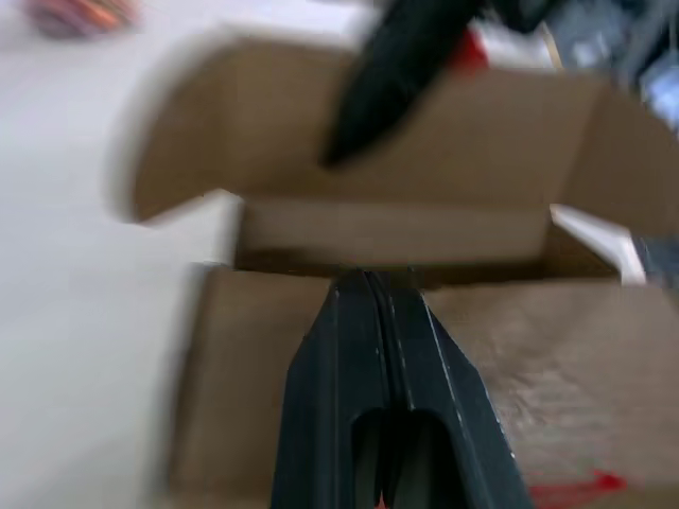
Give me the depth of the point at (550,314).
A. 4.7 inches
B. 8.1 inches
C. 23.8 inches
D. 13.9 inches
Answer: A
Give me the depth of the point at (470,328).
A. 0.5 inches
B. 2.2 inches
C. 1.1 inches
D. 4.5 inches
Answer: D
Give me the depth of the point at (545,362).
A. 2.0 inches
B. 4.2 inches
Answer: B
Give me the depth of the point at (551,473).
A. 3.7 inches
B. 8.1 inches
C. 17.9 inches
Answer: A
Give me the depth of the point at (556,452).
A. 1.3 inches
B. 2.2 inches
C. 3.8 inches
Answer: C
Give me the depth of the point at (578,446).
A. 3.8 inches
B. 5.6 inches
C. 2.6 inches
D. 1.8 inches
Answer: A
